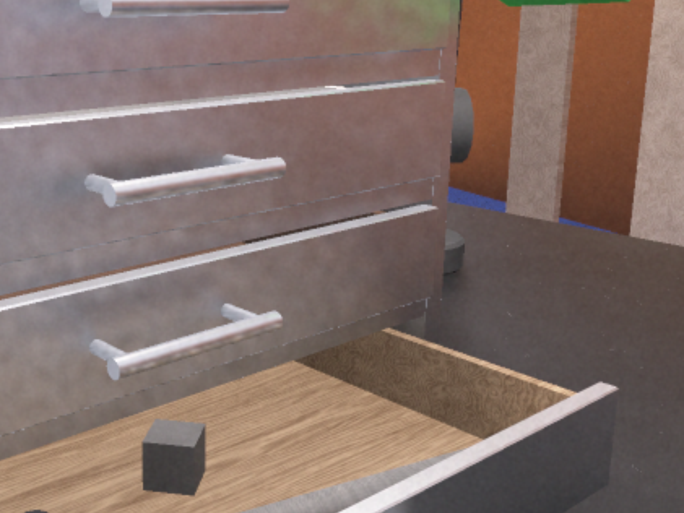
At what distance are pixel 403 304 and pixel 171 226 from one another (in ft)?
0.705

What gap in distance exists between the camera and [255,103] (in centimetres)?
52.7

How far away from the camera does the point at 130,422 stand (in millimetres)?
660

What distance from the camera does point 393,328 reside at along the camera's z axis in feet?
2.396

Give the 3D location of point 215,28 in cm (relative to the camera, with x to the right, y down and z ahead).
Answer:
(-6.5, -11.8, 49.5)

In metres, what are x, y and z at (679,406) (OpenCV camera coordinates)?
(0.256, 0.115, 0.794)

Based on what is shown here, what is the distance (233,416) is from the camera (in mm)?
680

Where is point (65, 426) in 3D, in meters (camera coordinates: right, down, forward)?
(-0.143, 0.088, 0.493)

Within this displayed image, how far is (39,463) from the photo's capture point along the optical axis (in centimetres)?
59.7

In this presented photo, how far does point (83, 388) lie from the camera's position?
0.482 m

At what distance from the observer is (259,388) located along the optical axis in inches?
28.63

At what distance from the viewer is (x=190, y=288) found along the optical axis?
52.1 cm

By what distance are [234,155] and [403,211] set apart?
16.4cm

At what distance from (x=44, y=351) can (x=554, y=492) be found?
299mm

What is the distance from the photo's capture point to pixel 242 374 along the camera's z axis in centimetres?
58.3
